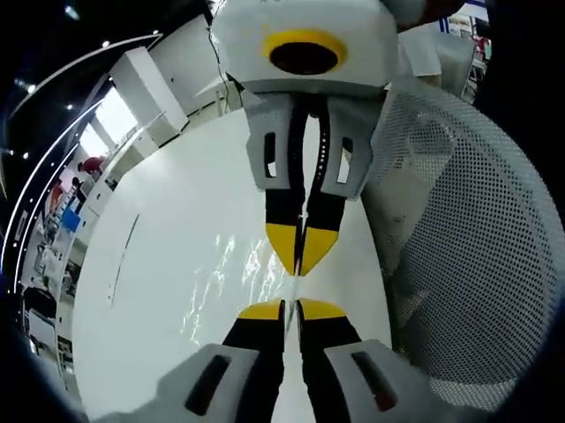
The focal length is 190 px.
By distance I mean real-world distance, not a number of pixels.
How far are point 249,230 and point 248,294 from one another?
0.10m

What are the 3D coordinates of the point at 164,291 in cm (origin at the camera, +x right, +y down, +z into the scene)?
(-21.6, 13.9, 25.5)

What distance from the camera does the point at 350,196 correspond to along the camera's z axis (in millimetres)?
108

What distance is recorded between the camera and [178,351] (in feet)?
0.60

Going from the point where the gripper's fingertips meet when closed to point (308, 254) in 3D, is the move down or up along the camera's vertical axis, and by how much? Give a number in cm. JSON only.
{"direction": "up", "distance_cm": 2.1}

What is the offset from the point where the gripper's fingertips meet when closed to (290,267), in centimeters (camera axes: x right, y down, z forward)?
(0.5, -0.9, 1.2)

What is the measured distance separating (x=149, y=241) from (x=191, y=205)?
144mm

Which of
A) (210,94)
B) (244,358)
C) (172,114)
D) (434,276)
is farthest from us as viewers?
(210,94)

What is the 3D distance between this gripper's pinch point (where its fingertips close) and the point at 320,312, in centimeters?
4.4

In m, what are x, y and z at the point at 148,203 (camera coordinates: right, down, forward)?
(-0.421, -0.027, 0.454)

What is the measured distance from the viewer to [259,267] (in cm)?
23.6

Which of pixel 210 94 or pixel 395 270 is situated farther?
pixel 210 94

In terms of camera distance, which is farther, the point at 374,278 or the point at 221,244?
the point at 221,244

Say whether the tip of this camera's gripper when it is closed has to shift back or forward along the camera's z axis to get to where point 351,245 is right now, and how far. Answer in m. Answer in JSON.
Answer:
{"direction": "forward", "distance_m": 0.092}

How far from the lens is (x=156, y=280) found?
273 mm

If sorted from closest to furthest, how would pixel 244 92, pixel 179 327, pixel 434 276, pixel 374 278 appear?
pixel 244 92, pixel 434 276, pixel 374 278, pixel 179 327

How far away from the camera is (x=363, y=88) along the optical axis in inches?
2.65

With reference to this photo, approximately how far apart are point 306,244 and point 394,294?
162 millimetres

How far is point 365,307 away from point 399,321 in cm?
6.2

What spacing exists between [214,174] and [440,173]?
0.41 m

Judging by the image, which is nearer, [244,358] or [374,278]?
[244,358]

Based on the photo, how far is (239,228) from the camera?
0.28 metres

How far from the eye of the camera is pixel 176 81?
3.18 m

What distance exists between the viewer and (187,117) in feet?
12.98

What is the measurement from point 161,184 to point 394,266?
62.4cm

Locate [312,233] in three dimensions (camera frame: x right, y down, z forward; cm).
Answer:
(1.7, 1.4, 12.1)

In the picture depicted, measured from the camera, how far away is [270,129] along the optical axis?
0.10m
